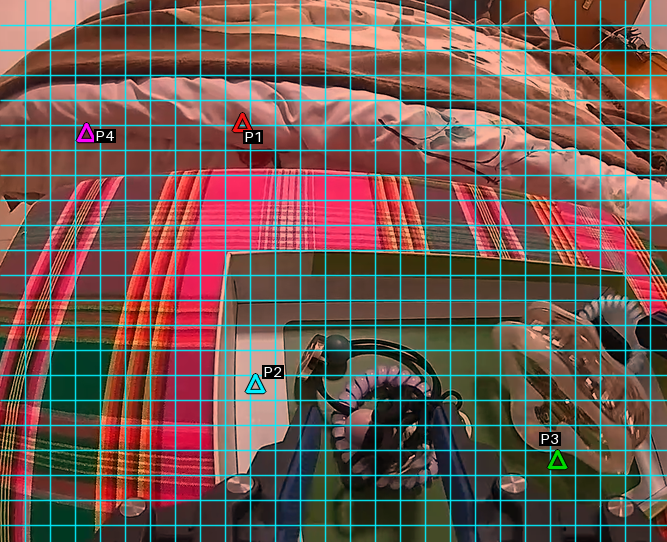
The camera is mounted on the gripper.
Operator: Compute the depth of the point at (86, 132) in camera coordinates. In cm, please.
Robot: Close to 41.9cm.
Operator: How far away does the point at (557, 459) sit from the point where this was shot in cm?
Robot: Maybe 14.0cm.
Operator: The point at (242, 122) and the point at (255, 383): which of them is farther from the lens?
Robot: The point at (242, 122) is the more distant one.
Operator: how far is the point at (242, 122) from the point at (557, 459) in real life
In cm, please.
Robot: My estimate is 48.3cm.
